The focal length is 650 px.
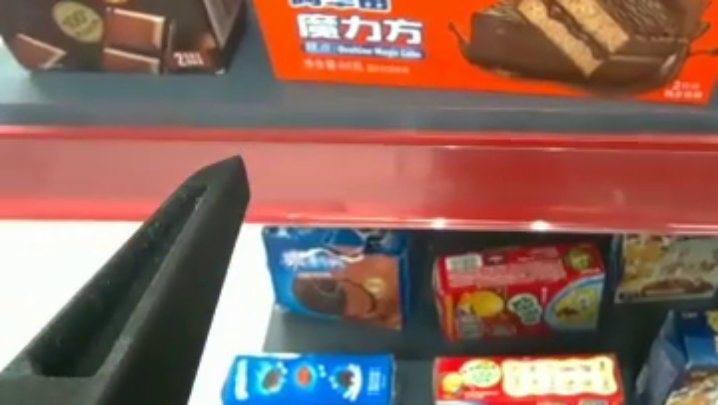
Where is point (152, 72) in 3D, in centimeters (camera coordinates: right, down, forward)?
(-7.4, -4.7, 25.2)

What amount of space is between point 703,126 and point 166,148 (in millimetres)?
187

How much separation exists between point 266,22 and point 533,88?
9.6 cm

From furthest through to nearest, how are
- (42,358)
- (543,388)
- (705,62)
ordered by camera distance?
(543,388)
(705,62)
(42,358)

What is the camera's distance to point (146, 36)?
0.784ft

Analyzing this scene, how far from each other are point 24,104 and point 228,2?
8.2 centimetres

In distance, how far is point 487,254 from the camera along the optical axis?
537 mm

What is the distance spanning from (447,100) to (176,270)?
0.493ft

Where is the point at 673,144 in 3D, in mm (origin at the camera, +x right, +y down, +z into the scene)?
(107, -20, 210)

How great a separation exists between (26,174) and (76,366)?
18.9 centimetres

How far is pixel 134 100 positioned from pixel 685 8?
188mm

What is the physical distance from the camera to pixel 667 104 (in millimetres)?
214

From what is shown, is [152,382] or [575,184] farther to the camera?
[575,184]

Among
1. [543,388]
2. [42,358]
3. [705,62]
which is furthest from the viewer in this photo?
[543,388]

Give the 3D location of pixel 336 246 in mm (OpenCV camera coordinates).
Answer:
(-17, 36, 541)

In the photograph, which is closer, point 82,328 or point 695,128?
point 82,328

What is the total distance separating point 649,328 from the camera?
55.1 cm

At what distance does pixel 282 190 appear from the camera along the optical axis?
0.243 meters

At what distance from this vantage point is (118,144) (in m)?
0.242

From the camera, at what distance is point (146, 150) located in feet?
0.793

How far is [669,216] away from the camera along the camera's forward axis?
0.729ft

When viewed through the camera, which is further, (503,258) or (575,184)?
(503,258)

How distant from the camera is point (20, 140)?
0.247m
